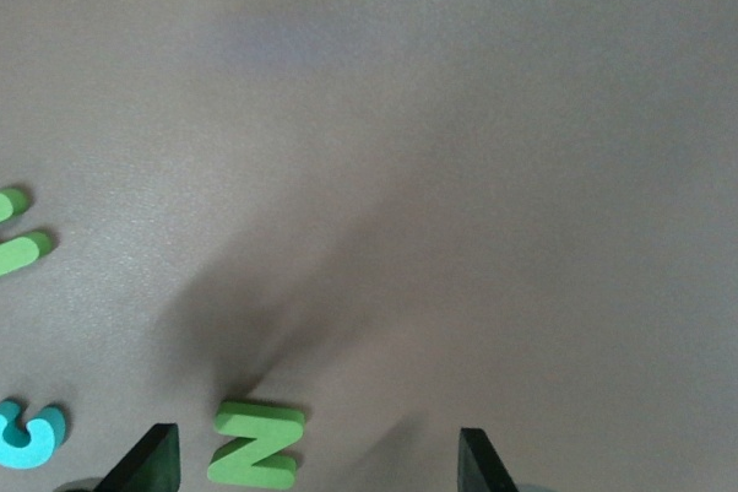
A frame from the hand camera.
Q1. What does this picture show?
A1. It shows a few colourful letter-shaped pieces on a grey surface, seen from above a robot gripper's two dark fingers.

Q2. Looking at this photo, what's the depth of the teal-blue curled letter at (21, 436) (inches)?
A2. About 6.6 in.

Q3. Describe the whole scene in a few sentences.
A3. A plain grey surface fills most of the view, with soft shadows falling across it. Green and blue letter-like pieces lie along the left side and near the bottom, some of them cut off by the edge of the photo. Two dark gripper fingers reach in from the bottom.

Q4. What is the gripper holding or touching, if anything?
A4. Nothing that can be seen.

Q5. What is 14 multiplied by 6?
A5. 84

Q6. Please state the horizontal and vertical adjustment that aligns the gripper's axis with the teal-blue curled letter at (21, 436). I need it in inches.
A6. Left: 4.2 in; up: 0.2 in.

